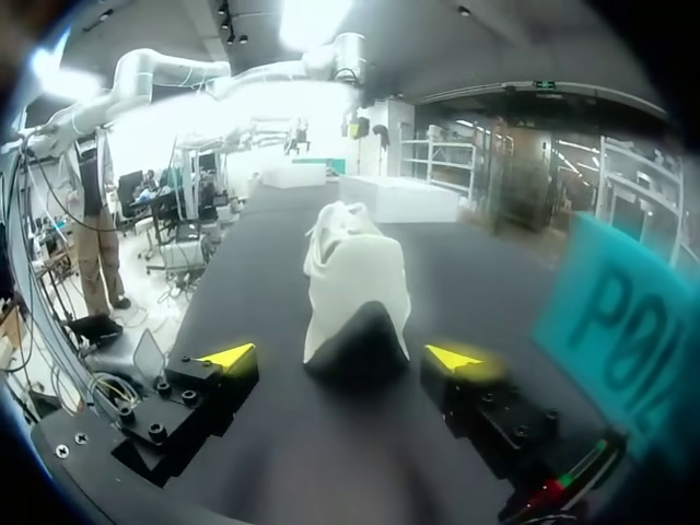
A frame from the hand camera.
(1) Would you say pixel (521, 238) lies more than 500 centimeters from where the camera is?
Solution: no
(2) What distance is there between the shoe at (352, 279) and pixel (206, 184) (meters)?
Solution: 4.128 meters
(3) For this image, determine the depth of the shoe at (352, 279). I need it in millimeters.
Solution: 148 millimeters
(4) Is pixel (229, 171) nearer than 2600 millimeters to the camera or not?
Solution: no
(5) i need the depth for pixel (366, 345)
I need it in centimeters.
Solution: 15.8 centimeters
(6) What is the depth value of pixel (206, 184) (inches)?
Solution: 128.4 inches
